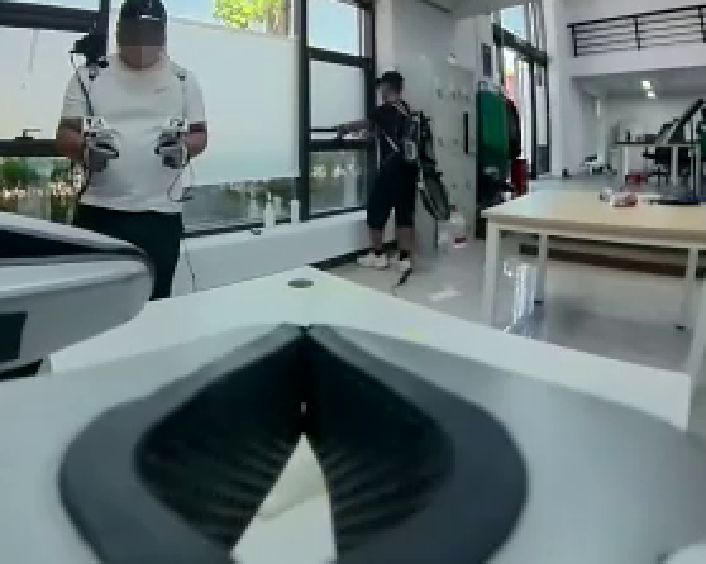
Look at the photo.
Judging from the image, how far is the spot at [315, 246] from the spot at [223, 233] (meters)? Round it.
Answer:
About 0.7 meters
So how far is the spot at [540, 122] from the spot at [411, 244] (meters)? Round it.
Answer:
About 3.3 meters
How far off is the spot at [223, 233] from whoever took this picture (meters)? Round it.
Answer:
About 2.7 meters
Work out which of the spot at [231, 223] and the spot at [492, 61] is closer to the camera.
Answer:
The spot at [231, 223]
Find the distance between the spot at [540, 122] and the camera. Answer in meters. Round it.
Answer:
About 4.8 meters
Check: the spot at [411, 244] nearer than 7 meters to camera? Write 1 for yes and 0 for no.
Answer:
1
